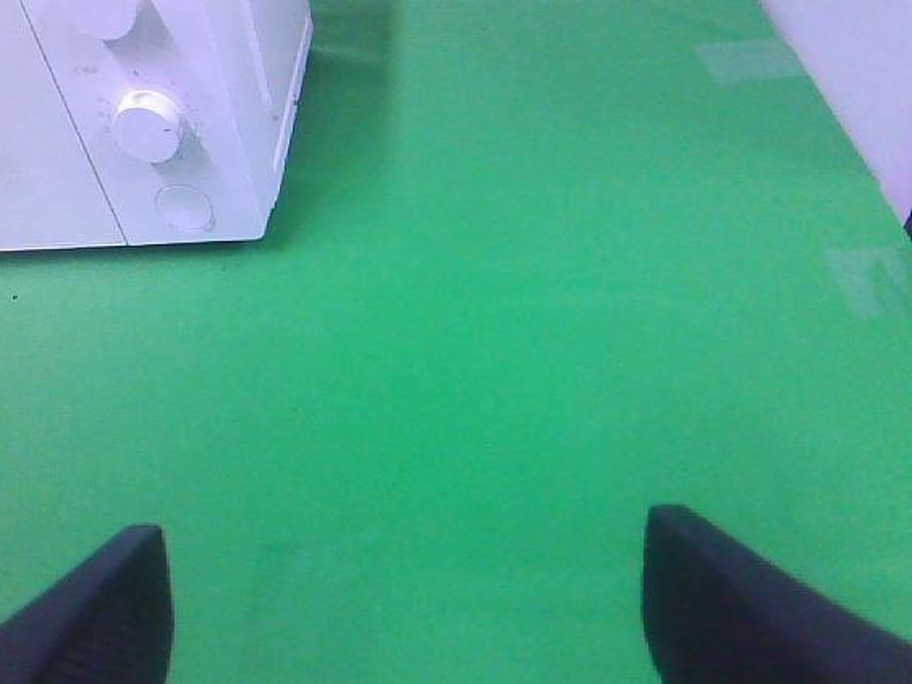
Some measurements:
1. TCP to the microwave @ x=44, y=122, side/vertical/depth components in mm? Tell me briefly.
I'd say 194 millimetres left, 39 millimetres up and 386 millimetres forward.
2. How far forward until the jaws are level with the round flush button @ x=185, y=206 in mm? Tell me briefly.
Looks like 408 millimetres.
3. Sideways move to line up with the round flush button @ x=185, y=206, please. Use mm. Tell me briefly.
Should be 125 millimetres left.
